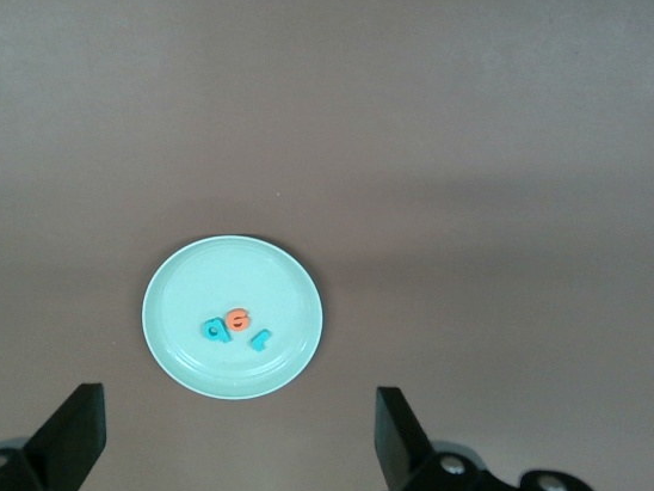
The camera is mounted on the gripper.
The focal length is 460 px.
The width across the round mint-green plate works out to 8 inches.
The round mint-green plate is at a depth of 20 inches.
